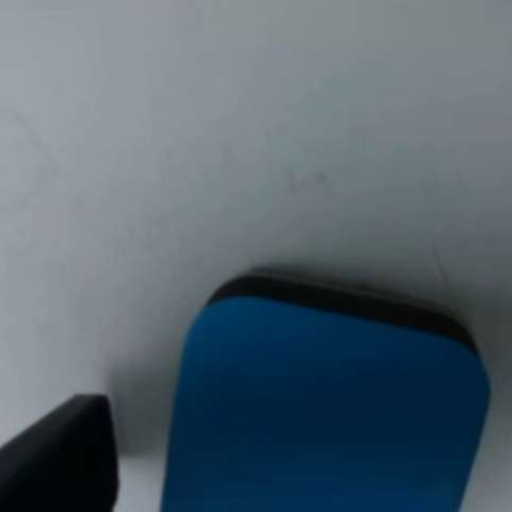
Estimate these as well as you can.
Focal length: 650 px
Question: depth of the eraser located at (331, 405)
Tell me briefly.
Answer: 11 centimeters from the camera.

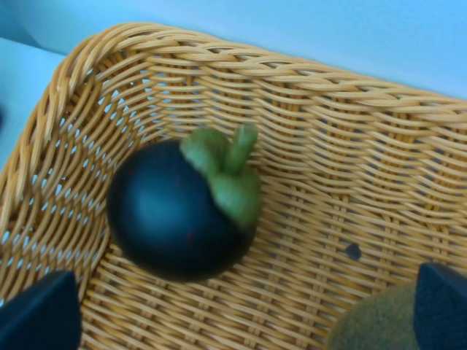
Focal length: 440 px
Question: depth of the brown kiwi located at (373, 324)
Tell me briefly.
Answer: 15 centimeters from the camera.

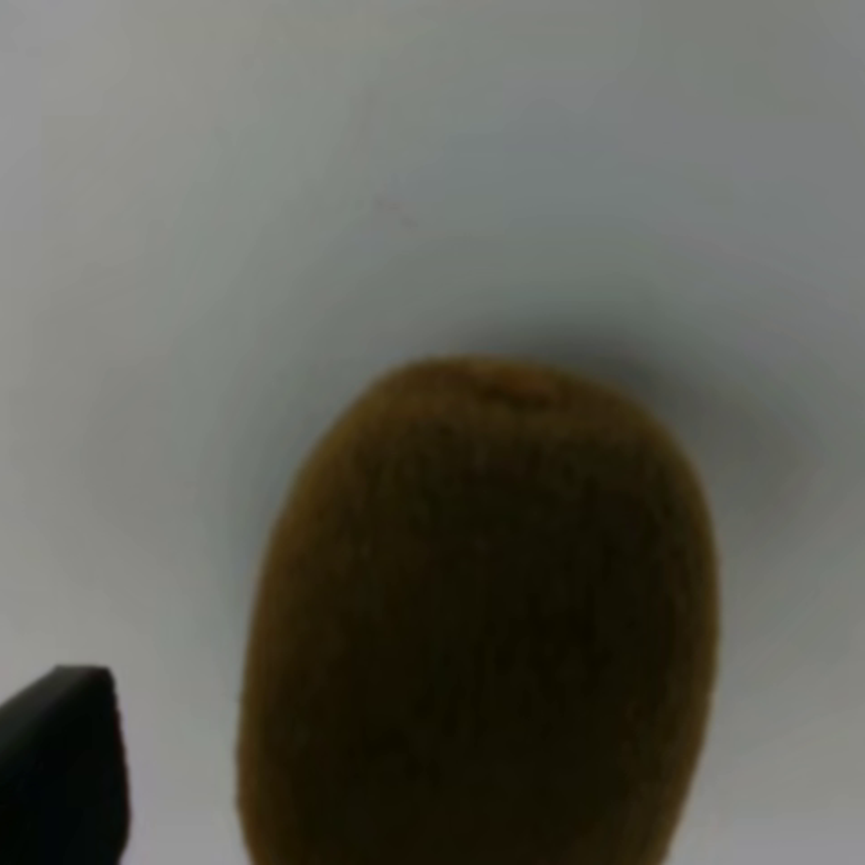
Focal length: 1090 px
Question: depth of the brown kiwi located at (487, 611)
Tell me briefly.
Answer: 12 centimeters from the camera.

